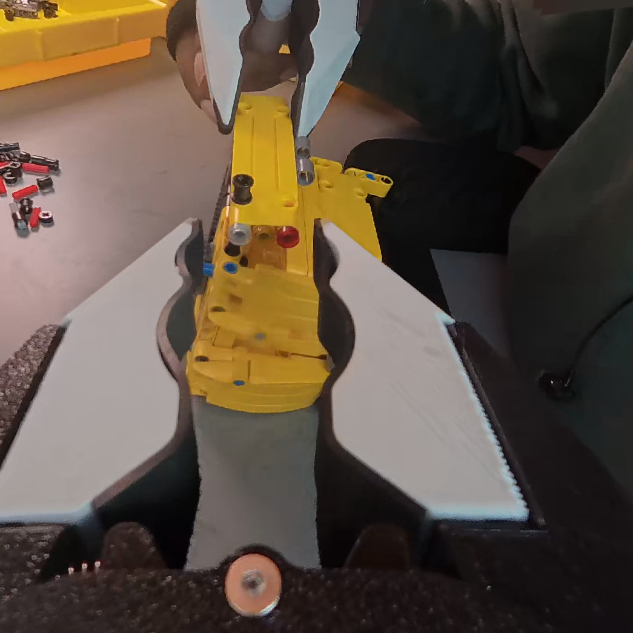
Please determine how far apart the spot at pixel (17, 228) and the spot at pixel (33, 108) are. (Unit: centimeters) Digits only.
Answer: 15.0
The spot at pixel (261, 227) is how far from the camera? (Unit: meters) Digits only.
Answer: 0.159
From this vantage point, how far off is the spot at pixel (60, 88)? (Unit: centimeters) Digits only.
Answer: 37.9
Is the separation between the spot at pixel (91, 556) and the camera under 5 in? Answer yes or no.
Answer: Yes
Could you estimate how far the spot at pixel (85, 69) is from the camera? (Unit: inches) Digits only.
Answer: 16.0
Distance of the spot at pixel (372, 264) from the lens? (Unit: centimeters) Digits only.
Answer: 11.5
